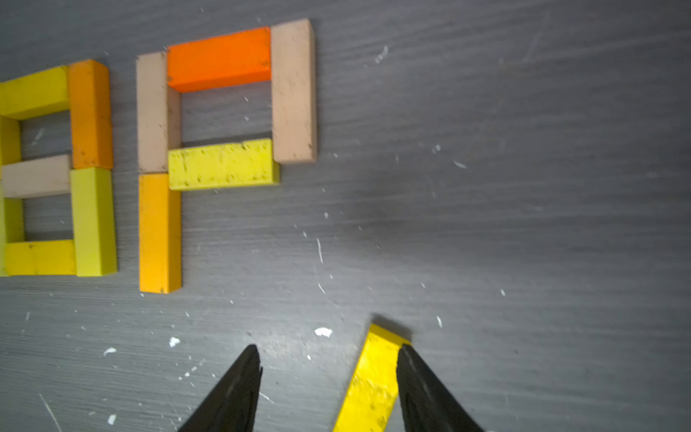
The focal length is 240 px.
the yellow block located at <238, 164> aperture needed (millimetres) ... 30
